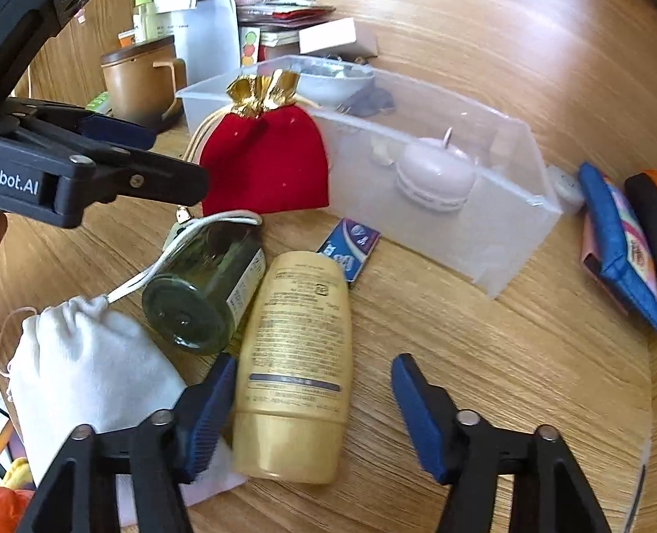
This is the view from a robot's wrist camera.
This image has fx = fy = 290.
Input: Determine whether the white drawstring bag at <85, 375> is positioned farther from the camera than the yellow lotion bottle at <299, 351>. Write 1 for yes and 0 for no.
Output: 0
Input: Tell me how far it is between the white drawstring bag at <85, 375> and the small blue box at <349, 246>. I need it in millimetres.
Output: About 151 mm.
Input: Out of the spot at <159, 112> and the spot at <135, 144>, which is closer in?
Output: That's the spot at <135, 144>.
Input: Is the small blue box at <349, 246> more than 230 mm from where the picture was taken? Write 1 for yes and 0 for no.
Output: 0
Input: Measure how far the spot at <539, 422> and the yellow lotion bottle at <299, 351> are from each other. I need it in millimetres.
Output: About 145 mm, straight-line.
